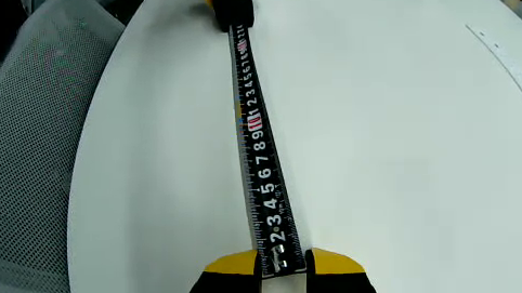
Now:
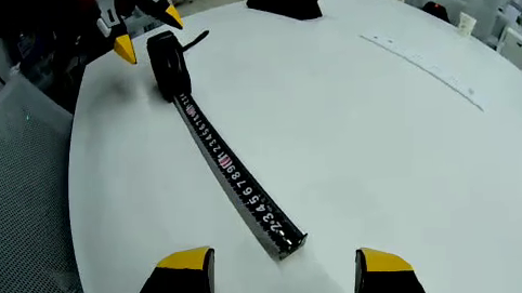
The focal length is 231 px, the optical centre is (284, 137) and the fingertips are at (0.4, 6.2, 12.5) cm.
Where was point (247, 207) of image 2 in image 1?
[256, 191]
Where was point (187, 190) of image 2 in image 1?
[202, 141]
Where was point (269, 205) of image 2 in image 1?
[281, 205]
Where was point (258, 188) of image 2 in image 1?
[278, 175]
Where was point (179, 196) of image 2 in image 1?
[191, 145]
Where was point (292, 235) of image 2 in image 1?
[291, 257]
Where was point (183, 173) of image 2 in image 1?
[206, 119]
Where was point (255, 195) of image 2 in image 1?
[271, 182]
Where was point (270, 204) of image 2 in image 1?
[283, 204]
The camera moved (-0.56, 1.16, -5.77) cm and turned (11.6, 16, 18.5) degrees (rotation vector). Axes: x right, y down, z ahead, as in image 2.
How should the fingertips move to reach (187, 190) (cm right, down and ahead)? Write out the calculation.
In image 1: (202, 141)
Lens distortion: too large to triangulate
Depth ≈ 19.9 cm
Right of the camera ≈ -9.0 cm
Down from the camera ≈ 5.0 cm
Offset = (right, down, depth) - fingertips = (-9.0, 5.0, 19.9) - (0.4, 6.2, 12.5) = (-9.4, -1.2, 7.4) cm
Is that point where the fingertips would close? no
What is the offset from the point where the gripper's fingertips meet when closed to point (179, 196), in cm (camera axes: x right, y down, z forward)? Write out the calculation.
In image 1: (191, 145)
Lens distortion: too large to triangulate
Depth ≈ 19.5 cm
Right of the camera ≈ -9.8 cm
Down from the camera ≈ 5.5 cm
Offset = (right, down, depth) - fingertips = (-9.8, 5.5, 19.5) - (0.4, 6.2, 12.5) = (-10.2, -0.7, 7.0) cm
Is that point where the fingertips would close? no
